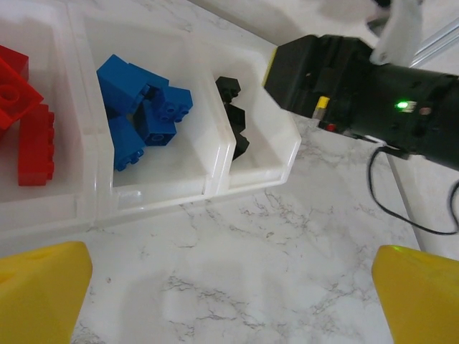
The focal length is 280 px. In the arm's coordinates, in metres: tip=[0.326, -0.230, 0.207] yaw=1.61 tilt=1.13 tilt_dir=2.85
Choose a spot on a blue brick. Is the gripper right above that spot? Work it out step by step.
Blue brick: at (128, 145)
Where the gripper would land: (101, 297)
Error right in the image ≈ -0.013 m (as if seen from straight overhead; perspective puts the point's pixel right of the landing spot)
Error up in the image ≈ 0.131 m
Image right, in the arm's axes = (cos(yaw), sin(yaw)) = (cos(1.61), sin(1.61)) = (-0.039, 0.999)
Image up, in the arm's axes = (-sin(yaw), cos(yaw)) = (-0.999, -0.039)
Move = error right · image right + error up · image up = -0.013 · (-0.039, 0.999) + 0.131 · (-0.999, -0.039) = (-0.130, -0.018) m
Goal = tip + move = (0.326, -0.230) + (-0.130, -0.018) = (0.196, -0.248) m
Length of the move = √((-0.130)² + (-0.018)²) = 0.131 m
Lined up (within 0.02 m)? 0.131 ≥ 0.02, so no
